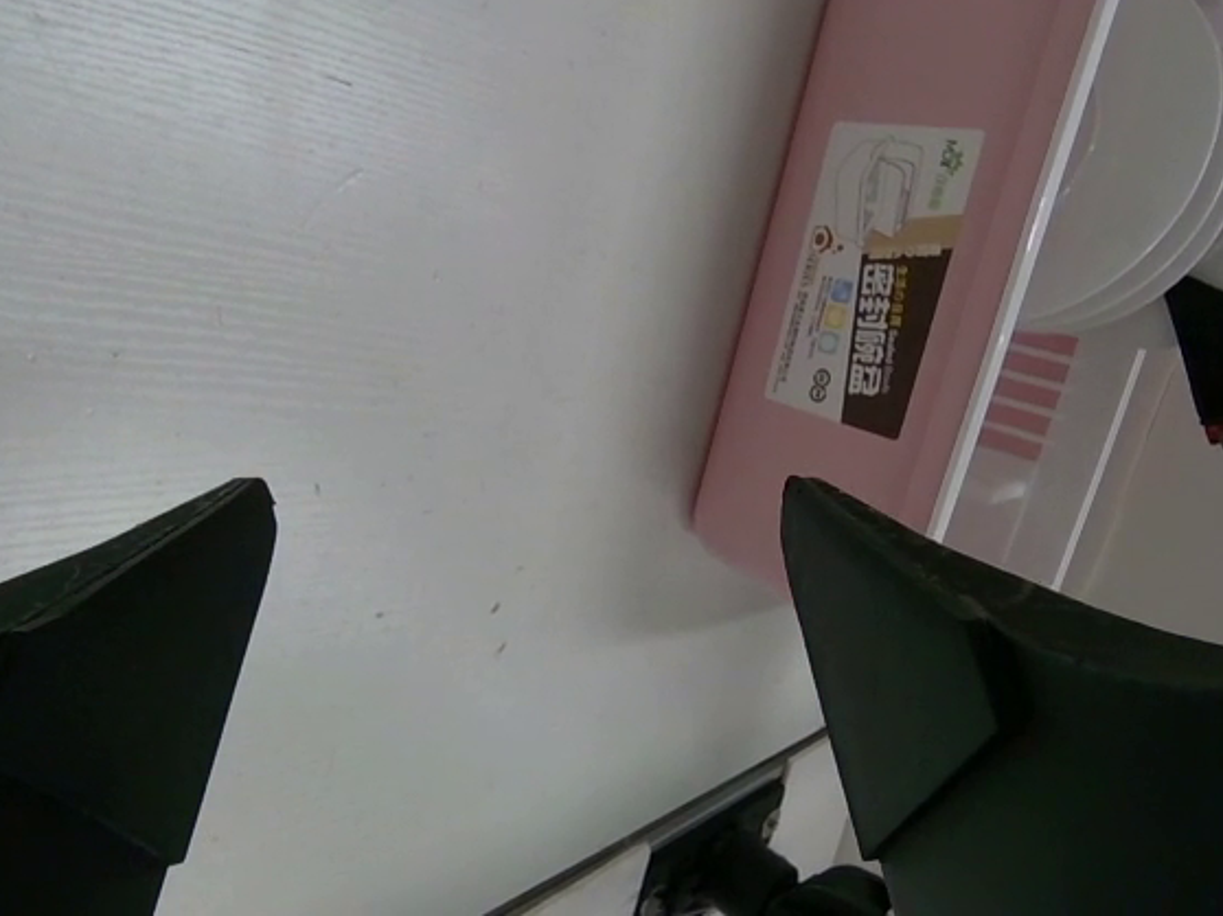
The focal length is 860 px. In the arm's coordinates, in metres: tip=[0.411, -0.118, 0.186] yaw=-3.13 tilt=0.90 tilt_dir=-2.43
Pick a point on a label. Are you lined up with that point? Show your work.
Label: at (895, 182)
Going straight down, the gripper lands at: (158, 318)
Error right in the picture ≈ 0.326 m
Error up in the picture ≈ 0.020 m
Picture right, in the arm's axes = (cos(yaw), sin(yaw)) = (cos(-3.13), sin(-3.13)) = (-1.000, -0.012)
Picture up, in the arm's axes = (-sin(yaw), cos(yaw)) = (0.012, -1.000)
Move = error right × picture right + error up × picture up = 0.326 × (-1.000, -0.012) + 0.020 × (0.012, -1.000) = (-0.326, -0.024) m
Target = tip + move = (0.411, -0.118) + (-0.326, -0.024) = (0.085, -0.142) m
Distance to move = √((-0.326)² + (-0.024)²) = 0.327 m
Lined up (within 0.02 m)? 0.327 ≥ 0.02, so no
